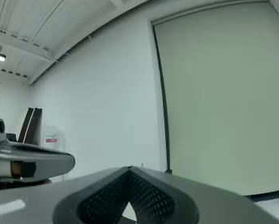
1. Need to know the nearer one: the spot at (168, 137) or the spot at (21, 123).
the spot at (168, 137)
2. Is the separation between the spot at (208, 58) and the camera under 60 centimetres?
no
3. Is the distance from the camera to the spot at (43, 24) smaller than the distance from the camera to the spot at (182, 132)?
no
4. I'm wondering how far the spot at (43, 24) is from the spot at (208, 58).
233.6 centimetres
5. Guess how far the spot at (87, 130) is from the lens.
137.6 centimetres
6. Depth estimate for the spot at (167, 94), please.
114.9 centimetres
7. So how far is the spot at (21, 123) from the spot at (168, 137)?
302.0 centimetres
